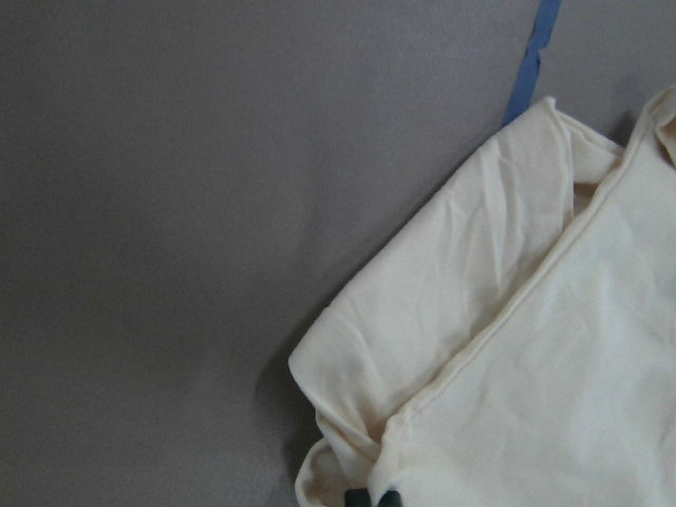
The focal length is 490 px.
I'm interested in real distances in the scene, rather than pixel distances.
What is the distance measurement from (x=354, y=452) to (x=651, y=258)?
167 millimetres

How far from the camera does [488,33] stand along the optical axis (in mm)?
200

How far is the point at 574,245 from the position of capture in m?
0.193

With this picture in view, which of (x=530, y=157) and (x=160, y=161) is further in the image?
(x=530, y=157)

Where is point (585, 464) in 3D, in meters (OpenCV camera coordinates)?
(0.099, 0.084, 0.197)

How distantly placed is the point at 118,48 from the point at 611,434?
0.235m

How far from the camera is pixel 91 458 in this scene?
5.97 inches

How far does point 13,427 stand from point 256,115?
0.122m

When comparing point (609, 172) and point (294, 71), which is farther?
point (609, 172)

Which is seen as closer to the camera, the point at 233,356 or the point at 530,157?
the point at 233,356

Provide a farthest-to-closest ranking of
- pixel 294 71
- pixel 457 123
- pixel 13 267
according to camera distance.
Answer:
pixel 457 123 > pixel 294 71 > pixel 13 267

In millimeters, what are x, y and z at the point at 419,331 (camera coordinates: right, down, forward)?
(29, 27, 175)

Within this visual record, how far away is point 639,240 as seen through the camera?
21.8 cm

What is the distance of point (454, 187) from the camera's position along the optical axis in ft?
0.611

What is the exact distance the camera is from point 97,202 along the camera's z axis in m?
0.152

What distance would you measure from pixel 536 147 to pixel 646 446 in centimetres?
14.1

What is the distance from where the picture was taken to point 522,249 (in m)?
0.191

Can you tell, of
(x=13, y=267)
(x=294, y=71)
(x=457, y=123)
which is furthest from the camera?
(x=457, y=123)

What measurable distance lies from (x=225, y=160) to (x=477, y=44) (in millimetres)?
113

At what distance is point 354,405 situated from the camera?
0.163m

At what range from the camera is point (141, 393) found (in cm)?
15.6

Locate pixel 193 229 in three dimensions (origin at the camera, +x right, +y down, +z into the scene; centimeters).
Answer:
(-4.8, -0.9, 16.2)

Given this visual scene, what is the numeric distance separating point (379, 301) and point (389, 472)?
0.055 metres
